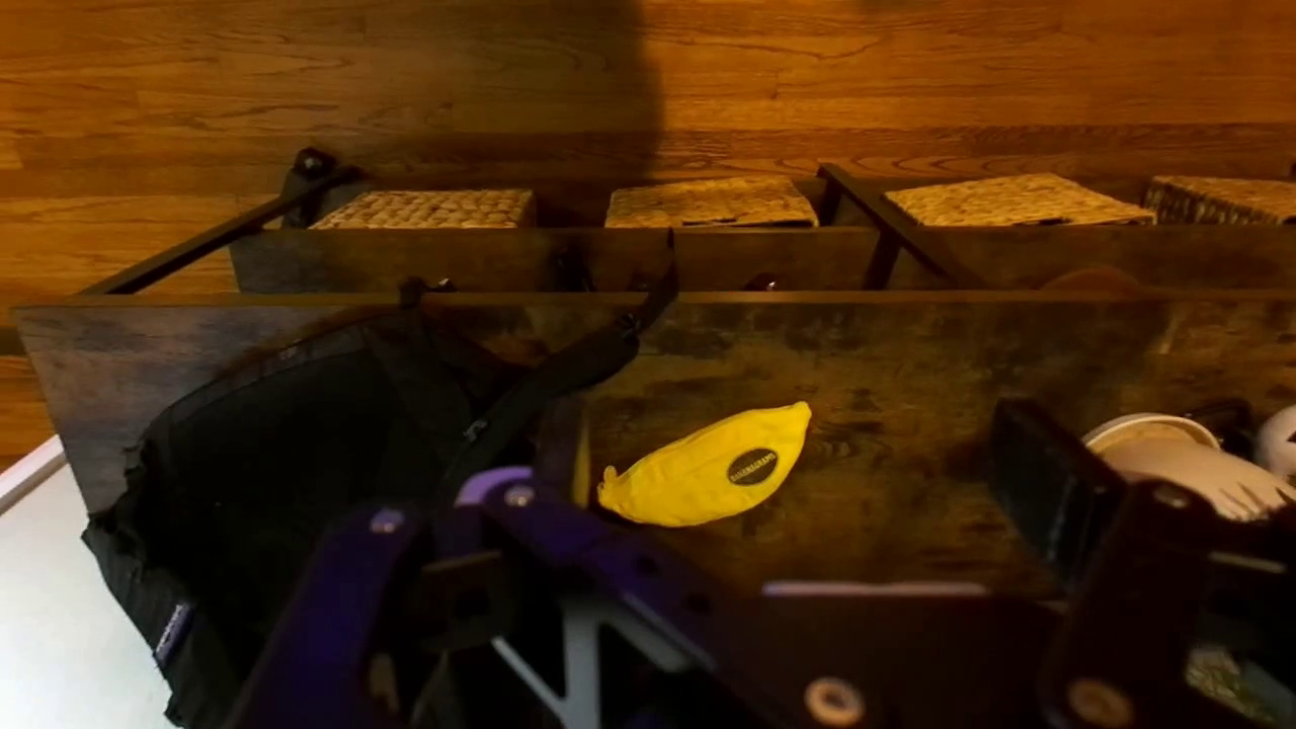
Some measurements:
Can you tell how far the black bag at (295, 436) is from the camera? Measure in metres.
0.636 m.

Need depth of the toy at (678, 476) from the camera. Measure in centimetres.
69.4 cm.

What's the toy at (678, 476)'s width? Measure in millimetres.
86 mm.

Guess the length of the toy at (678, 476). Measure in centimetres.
19.5 cm.

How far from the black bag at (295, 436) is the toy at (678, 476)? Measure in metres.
0.338 m.

